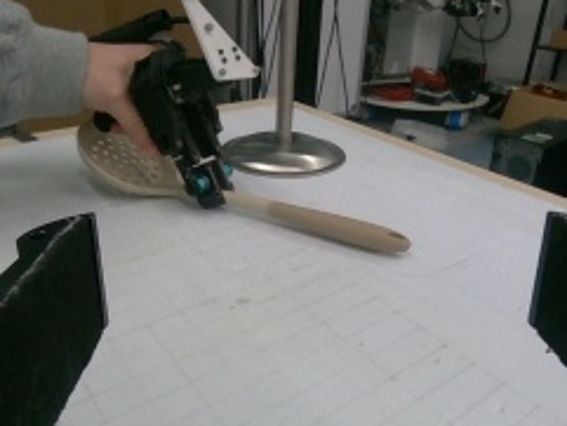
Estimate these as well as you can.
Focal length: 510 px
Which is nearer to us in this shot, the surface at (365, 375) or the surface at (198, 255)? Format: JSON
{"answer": "surface at (365, 375)"}

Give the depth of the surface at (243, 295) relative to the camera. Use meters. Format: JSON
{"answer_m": 0.351}

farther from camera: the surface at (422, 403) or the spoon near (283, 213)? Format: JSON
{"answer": "spoon near (283, 213)"}

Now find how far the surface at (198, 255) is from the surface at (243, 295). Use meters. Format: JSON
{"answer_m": 0.063}

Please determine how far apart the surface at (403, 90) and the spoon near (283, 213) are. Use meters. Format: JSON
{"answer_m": 2.950}

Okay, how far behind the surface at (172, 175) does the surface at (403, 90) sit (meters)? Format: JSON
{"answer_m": 2.700}

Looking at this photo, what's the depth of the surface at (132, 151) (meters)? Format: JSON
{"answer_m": 0.507}

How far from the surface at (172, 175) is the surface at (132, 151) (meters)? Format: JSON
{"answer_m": 0.052}

